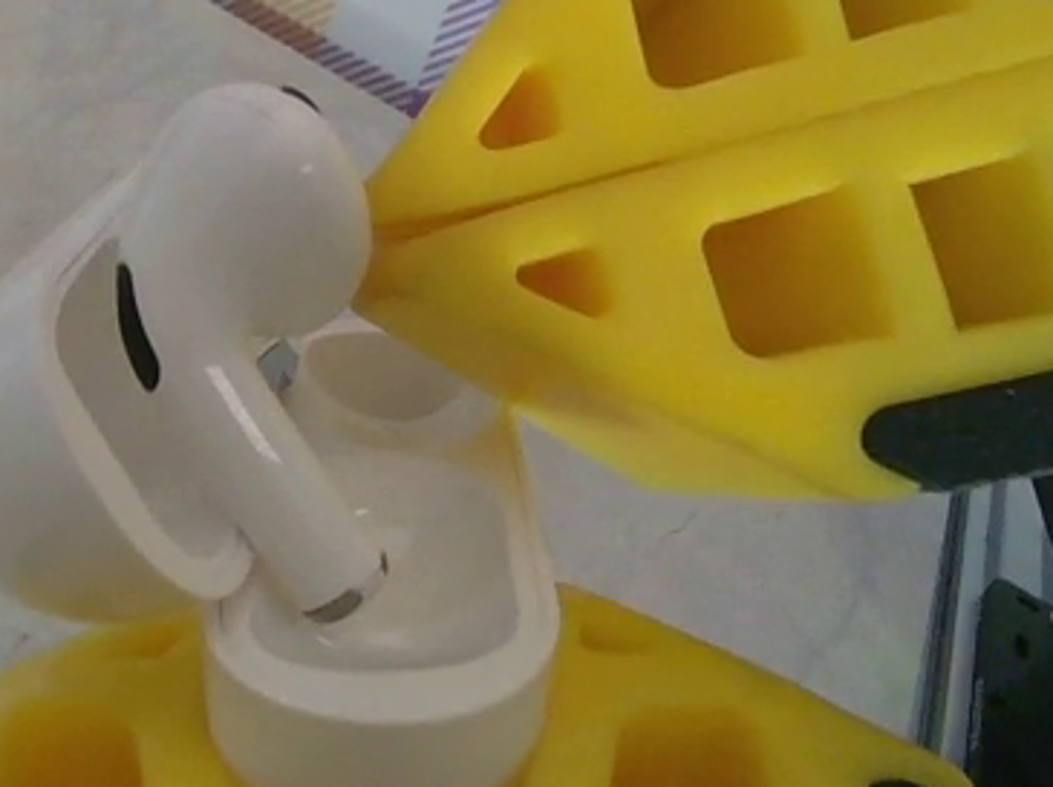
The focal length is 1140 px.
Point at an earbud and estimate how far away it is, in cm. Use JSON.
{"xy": [246, 229], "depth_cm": 6.4}
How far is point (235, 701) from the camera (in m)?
0.059
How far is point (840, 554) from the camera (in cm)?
54.1
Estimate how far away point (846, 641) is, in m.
0.494
